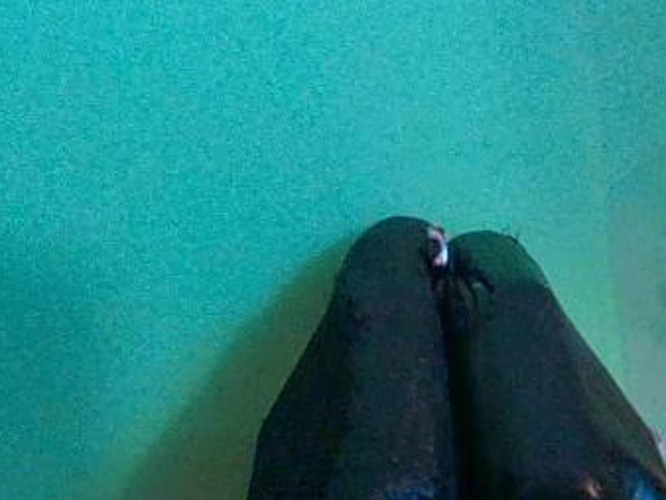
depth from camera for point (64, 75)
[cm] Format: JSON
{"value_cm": 8.1}

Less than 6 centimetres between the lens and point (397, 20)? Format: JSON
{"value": false}

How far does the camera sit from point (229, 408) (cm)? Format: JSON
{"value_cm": 10.1}

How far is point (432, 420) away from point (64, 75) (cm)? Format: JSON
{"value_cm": 5.0}

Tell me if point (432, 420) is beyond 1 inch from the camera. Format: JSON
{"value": true}

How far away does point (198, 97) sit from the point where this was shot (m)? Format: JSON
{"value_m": 0.090}

